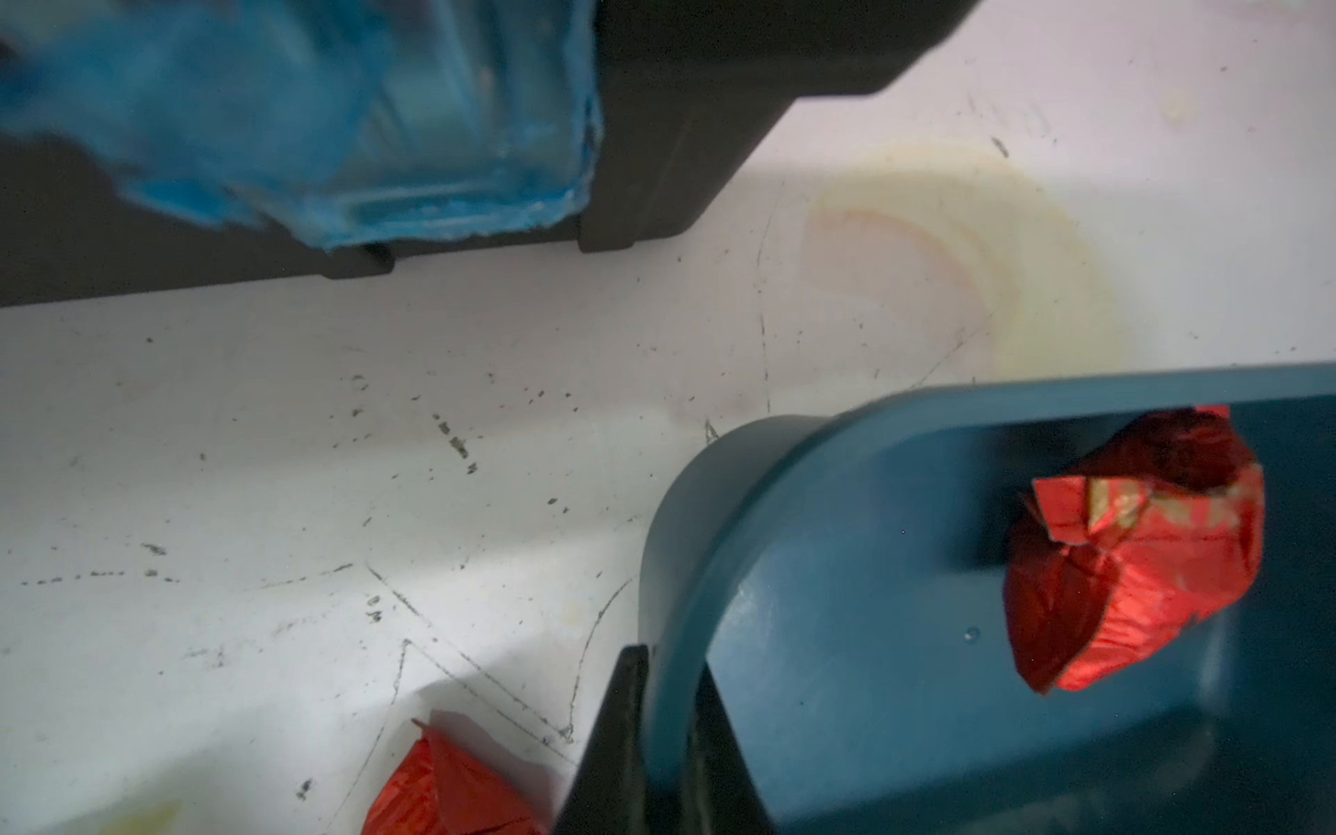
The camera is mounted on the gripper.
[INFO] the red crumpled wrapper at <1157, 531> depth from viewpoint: 113 mm
